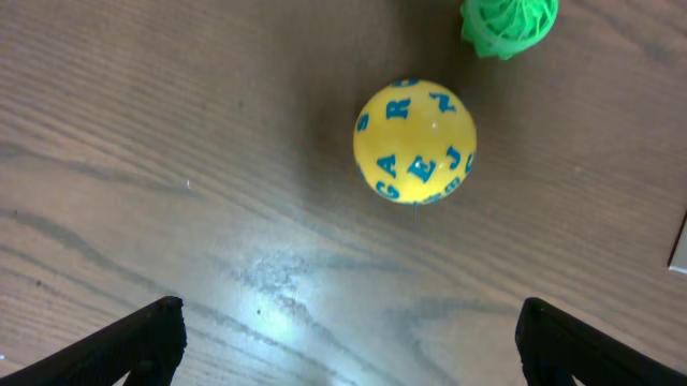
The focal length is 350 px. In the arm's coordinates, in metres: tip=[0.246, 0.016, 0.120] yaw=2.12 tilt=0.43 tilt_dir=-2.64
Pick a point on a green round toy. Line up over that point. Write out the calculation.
Green round toy: pixel (507, 25)
Where the gripper would land: (340, 240)
Offset right in the picture ≈ 0.093 m
Offset up in the picture ≈ 0.127 m
Picture right, in the arm's axes = (cos(yaw), sin(yaw)) = (cos(2.12), sin(2.12)) = (-0.522, 0.853)
Picture up, in the arm's axes = (-sin(yaw), cos(yaw)) = (-0.853, -0.522)
Move = offset right · picture right + offset up · picture up = 0.093 · (-0.522, 0.853) + 0.127 · (-0.853, -0.522) = (-0.157, 0.013) m
New position = tip + move = (0.246, 0.016) + (-0.157, 0.013) = (0.089, 0.029) m
Distance to move = √((-0.157)² + 0.013²) = 0.158 m
Lined up already (within 0.02 m)? 0.158 ≥ 0.02, so no
